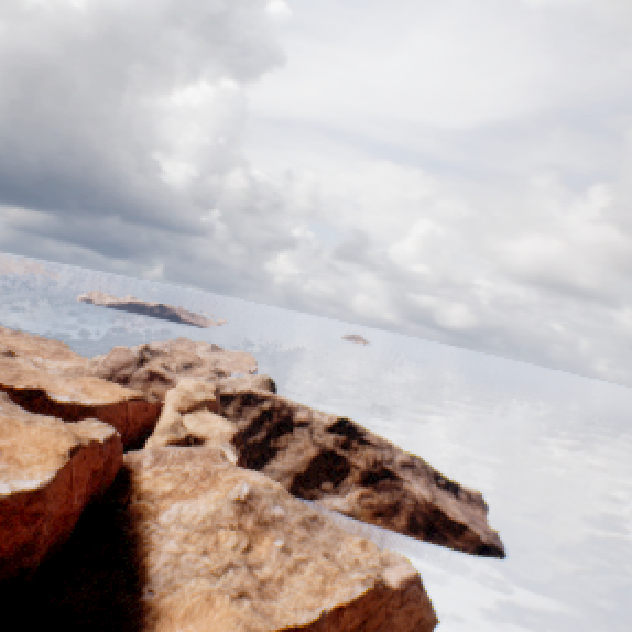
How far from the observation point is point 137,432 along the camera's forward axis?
3055 inches

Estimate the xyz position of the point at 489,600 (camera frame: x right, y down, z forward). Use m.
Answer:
(14.95, 25.29, 72.63)

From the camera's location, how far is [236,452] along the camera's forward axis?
7675cm

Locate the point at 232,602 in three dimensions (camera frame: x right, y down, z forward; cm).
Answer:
(-557, 1685, 4534)

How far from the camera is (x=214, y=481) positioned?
61.8 metres

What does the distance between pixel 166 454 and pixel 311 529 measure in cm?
1630

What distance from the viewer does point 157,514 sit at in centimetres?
5815

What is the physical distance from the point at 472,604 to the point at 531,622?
16.5 feet

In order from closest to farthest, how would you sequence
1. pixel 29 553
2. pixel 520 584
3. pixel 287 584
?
pixel 29 553, pixel 287 584, pixel 520 584

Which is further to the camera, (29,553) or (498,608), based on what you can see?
(498,608)

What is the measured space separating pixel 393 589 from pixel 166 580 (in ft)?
48.5

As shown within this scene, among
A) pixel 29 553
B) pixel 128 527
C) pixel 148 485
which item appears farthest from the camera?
pixel 148 485

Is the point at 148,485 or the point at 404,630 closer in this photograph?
the point at 404,630

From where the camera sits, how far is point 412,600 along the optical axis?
5135 cm

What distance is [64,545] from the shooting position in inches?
1988

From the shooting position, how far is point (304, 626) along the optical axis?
146 feet

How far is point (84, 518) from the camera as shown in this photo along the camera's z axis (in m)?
57.2

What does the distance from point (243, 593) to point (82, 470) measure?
1264cm

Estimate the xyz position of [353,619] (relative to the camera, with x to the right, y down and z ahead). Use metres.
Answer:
(1.67, 18.19, 47.51)

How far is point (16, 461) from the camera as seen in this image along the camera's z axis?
139 ft

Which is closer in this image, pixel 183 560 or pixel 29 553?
pixel 29 553

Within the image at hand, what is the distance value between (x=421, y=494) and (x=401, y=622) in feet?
117

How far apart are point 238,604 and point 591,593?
163 ft
